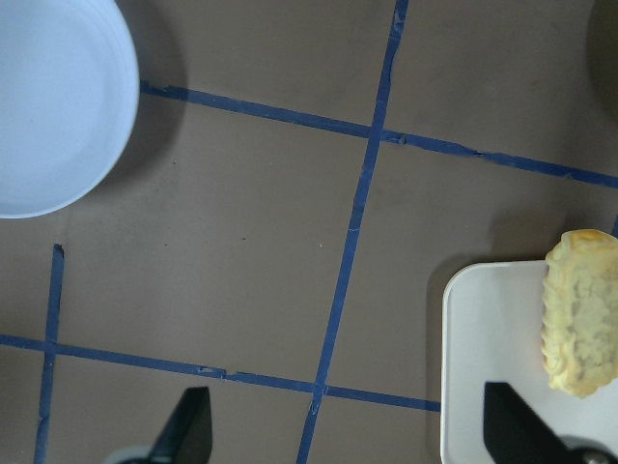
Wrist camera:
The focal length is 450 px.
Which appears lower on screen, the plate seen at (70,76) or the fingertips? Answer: the fingertips
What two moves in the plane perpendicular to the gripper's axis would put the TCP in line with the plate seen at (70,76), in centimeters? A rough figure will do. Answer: 21 to the left; 16 up
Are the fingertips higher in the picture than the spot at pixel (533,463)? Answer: yes
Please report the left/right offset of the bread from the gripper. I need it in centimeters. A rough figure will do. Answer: 21 to the right
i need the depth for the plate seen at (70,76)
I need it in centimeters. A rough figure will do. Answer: 36
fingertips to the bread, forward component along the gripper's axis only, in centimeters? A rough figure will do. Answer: 20
